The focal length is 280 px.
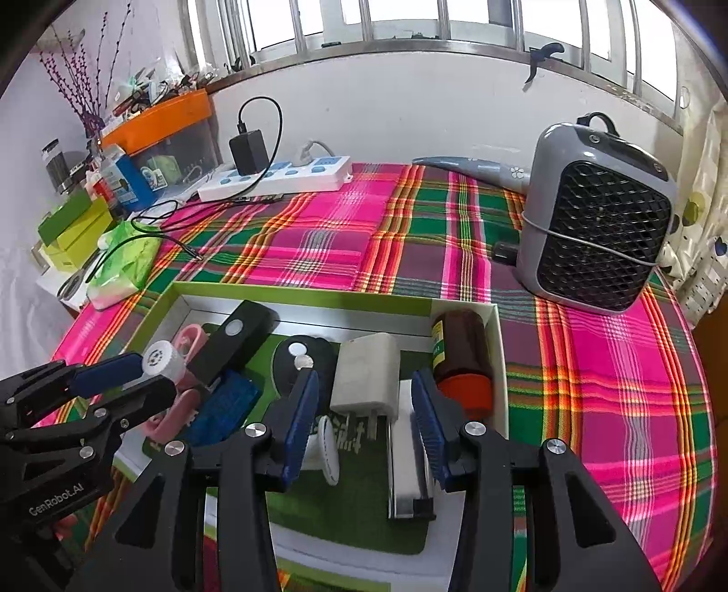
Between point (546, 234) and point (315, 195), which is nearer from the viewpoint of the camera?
point (546, 234)

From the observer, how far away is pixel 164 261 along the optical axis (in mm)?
286

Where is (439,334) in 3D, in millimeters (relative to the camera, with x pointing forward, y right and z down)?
(145, 41, 15)

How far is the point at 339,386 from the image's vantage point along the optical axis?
0.138m

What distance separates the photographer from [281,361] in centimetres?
14.6

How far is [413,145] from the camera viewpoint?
0.469 meters

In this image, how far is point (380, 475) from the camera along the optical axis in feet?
0.398

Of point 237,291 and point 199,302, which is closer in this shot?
point 237,291

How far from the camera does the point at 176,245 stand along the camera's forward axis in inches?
12.05

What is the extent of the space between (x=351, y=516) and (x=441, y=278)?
0.174m

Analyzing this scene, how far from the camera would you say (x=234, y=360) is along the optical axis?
158 mm

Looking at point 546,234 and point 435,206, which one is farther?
point 435,206

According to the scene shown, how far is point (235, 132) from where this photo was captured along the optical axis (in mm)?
520

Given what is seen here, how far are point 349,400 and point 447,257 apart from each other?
5.71 inches

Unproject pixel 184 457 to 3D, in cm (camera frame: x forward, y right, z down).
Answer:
(6.0, -5.1, 4.3)

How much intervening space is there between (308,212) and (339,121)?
0.305 meters

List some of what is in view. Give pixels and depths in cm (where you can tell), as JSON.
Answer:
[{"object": "grey mesh-fronted heater", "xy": [596, 227]}, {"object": "red cap", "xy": [466, 395], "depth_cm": 11.8}, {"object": "white square charger plug", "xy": [366, 373], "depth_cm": 13.5}, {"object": "blue flat gadget", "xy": [223, 405], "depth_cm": 13.9}]

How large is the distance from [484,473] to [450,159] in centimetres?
39.5
